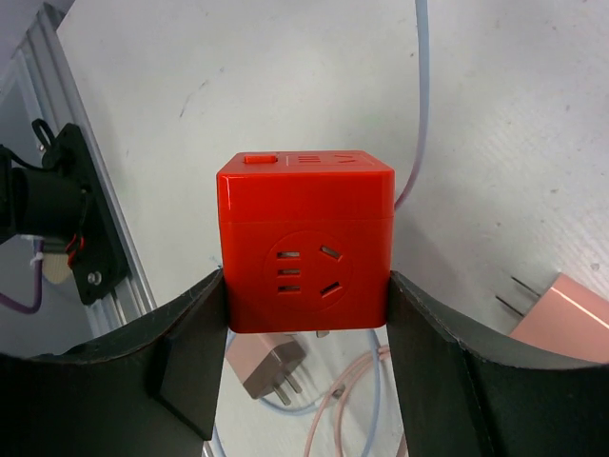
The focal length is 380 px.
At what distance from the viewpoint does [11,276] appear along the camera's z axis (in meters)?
0.463

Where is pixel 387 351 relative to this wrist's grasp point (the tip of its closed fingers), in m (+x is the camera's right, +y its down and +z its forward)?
(0.048, 0.054, 0.079)

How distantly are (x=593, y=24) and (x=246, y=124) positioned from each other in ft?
0.737

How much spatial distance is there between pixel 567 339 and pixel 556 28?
0.527 ft

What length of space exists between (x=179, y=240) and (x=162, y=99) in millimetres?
139

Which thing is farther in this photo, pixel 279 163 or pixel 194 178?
pixel 194 178

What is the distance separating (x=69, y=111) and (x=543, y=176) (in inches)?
19.00

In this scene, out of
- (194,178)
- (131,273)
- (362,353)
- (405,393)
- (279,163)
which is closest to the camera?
(405,393)

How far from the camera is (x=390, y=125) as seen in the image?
9.40 inches

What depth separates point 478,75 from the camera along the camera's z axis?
215 mm

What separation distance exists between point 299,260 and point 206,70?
26.6 centimetres

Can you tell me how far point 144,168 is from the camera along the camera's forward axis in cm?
35.9

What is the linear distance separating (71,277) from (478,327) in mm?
437

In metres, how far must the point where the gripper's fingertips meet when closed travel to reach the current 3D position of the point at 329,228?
0.034

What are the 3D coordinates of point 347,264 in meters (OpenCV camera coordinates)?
(0.012, 0.010, 0.128)

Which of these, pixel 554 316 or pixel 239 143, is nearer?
pixel 554 316

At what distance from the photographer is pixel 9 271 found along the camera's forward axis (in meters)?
0.468

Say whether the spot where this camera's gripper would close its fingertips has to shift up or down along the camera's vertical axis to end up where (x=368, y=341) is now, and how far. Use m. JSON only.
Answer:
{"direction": "down", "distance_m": 0.049}

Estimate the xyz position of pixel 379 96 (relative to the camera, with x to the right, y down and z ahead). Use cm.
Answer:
(4.4, -9.0, 24.4)

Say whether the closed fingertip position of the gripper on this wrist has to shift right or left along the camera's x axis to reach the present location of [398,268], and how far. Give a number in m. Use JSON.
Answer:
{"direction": "right", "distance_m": 0.054}

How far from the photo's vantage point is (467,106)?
216mm

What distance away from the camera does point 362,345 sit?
0.777 feet

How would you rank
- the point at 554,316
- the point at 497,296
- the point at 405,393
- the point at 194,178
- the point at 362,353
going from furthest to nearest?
1. the point at 194,178
2. the point at 362,353
3. the point at 497,296
4. the point at 554,316
5. the point at 405,393

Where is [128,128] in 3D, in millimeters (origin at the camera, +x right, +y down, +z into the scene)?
(-186, -108, 376)

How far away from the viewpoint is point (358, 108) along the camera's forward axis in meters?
0.251

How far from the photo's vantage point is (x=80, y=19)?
44.3cm

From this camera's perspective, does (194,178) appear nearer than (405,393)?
No
